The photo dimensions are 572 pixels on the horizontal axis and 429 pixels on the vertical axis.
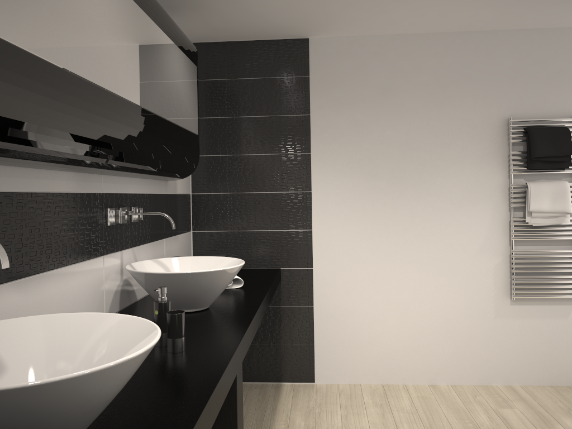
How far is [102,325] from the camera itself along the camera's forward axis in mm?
1342

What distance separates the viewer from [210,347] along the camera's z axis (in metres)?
1.75

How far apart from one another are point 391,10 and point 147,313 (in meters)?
2.31

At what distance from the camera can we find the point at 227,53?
365 centimetres

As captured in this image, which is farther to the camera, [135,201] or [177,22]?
[177,22]

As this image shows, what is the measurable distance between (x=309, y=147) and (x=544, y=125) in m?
1.65

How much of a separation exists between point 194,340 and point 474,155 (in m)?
2.53

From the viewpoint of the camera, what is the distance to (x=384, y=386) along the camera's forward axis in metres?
3.55

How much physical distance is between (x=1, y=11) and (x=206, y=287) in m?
1.40

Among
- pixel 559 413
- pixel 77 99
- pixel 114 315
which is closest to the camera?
pixel 114 315

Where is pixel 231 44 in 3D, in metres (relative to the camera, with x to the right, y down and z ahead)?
(-0.40, -1.13, 3.65)

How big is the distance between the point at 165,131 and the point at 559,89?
280 centimetres

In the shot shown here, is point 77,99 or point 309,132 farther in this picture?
point 309,132

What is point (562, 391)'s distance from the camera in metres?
3.40

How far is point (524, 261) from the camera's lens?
3.47 meters

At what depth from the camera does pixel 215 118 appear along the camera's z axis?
12.0 feet

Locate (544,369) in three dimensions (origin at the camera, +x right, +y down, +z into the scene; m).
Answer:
(1.83, 1.21, 3.50)

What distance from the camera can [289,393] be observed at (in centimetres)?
345

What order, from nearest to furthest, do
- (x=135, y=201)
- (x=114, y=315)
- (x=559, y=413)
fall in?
(x=114, y=315), (x=135, y=201), (x=559, y=413)

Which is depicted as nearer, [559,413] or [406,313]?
[559,413]

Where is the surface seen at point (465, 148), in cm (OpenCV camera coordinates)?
(128, -35, 354)

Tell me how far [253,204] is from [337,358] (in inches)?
50.4

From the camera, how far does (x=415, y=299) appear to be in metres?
3.57
